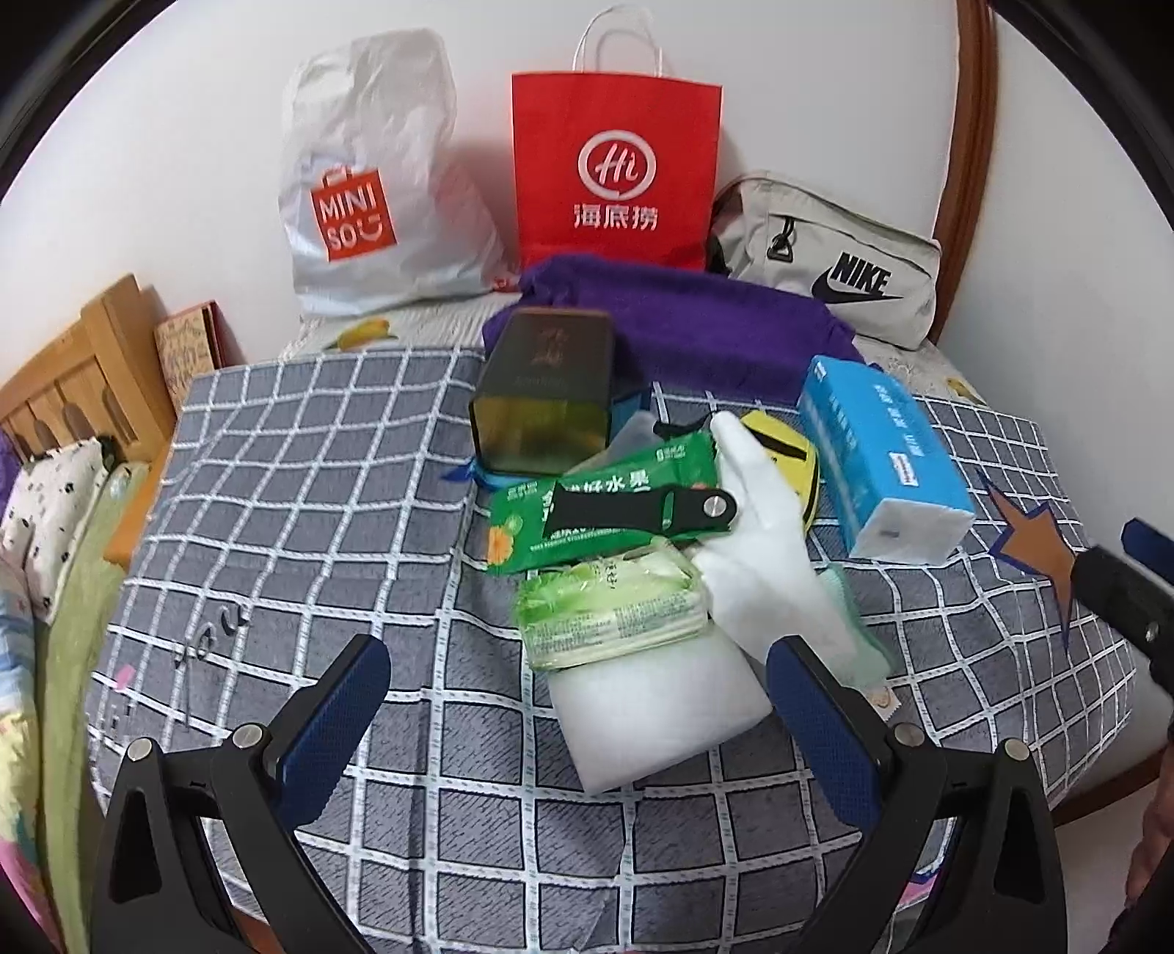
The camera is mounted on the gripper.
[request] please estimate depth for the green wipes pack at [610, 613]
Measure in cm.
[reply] It's 16.9 centimeters away.
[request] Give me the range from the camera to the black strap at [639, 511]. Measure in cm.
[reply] 21.7 centimeters.
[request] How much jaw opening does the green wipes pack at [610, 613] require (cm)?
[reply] About 4.1 centimeters.
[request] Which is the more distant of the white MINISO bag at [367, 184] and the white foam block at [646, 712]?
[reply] I'd go with the white MINISO bag.
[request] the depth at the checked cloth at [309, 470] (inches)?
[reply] 11.0 inches, roughly.
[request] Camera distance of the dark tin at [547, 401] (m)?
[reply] Roughly 0.240 meters from the viewpoint.
